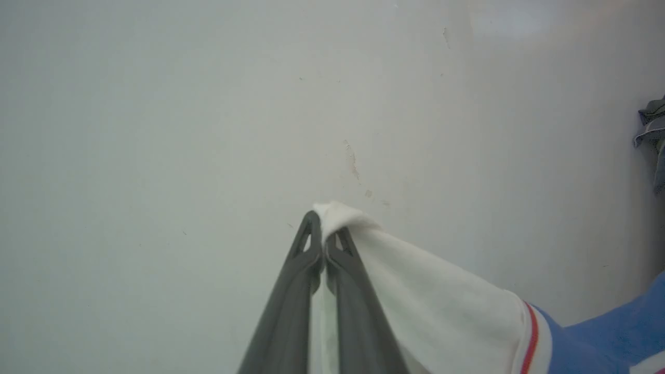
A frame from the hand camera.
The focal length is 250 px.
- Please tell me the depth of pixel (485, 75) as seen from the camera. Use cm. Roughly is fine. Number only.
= 54
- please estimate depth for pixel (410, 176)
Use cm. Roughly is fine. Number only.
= 50
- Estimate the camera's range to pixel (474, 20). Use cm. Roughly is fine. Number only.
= 52
